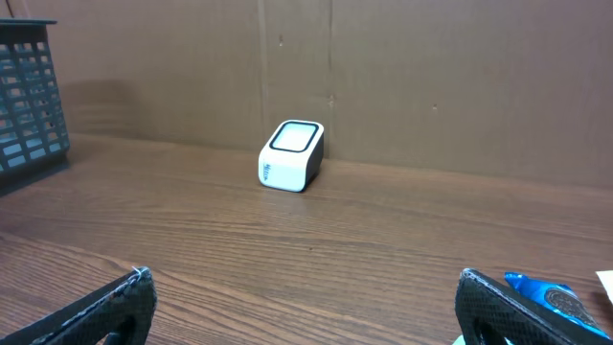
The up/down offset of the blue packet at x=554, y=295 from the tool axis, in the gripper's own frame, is 0.140 m down.
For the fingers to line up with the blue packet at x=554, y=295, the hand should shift 0.219 m right.
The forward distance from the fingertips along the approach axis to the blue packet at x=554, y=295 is 0.130 m.
